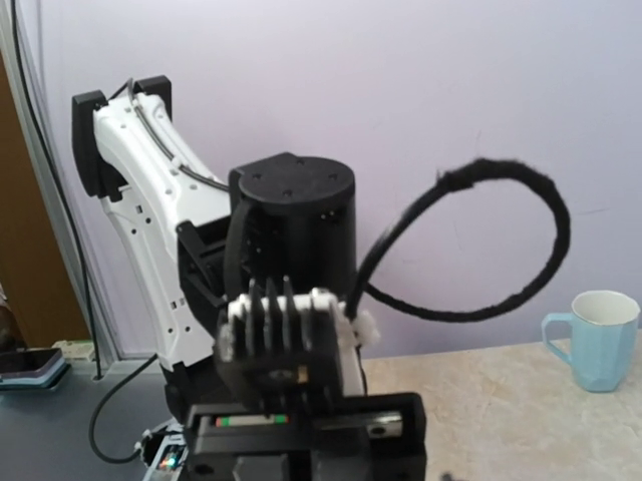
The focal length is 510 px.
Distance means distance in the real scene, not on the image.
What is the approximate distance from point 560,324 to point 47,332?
1.25 m

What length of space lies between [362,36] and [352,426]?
0.54 metres

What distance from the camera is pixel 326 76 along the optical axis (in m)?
0.64

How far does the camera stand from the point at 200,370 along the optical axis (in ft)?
1.72

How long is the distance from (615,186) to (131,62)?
0.69 meters

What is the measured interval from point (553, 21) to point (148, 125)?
0.51 meters

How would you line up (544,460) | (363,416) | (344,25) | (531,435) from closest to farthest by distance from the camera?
(363,416), (544,460), (531,435), (344,25)

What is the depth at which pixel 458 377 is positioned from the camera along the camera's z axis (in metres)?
0.67

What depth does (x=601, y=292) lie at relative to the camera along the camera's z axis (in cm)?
59.8

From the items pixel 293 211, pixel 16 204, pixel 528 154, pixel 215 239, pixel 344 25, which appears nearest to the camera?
pixel 293 211

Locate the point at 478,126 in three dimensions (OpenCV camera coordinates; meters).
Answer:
(0.214, -0.150, 0.646)

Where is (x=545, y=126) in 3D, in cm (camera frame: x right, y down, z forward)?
(30.4, -15.2, 63.6)

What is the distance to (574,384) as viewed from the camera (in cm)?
60.9

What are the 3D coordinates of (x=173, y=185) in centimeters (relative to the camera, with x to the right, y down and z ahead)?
(-10.2, -3.9, 35.5)

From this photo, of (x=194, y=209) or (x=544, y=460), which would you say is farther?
(x=544, y=460)

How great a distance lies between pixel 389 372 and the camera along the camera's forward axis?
70.7 centimetres

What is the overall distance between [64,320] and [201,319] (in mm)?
1135

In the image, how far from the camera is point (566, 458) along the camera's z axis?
50.4 centimetres

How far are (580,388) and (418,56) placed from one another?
472mm

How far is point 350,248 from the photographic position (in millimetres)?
246

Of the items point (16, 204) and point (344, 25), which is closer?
point (344, 25)

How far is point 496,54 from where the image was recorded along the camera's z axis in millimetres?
607
